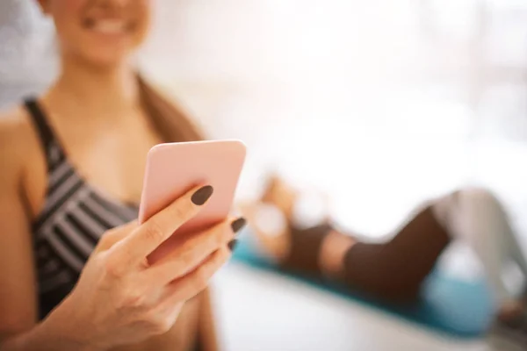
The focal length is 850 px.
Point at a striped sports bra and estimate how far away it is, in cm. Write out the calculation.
Position in the image: (67, 218)
Edges: (35, 101), (67, 294)
Size in the image = sqrt((67 - 35)**2 + (294 - 101)**2) = 196 px
Actual size ~ 29.0 cm
Distance from the camera = focal length * actual size / size in the image = 850 * 29.0 / 196 = 125.8 cm
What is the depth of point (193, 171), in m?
1.136
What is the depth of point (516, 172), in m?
1.346
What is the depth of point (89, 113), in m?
1.303
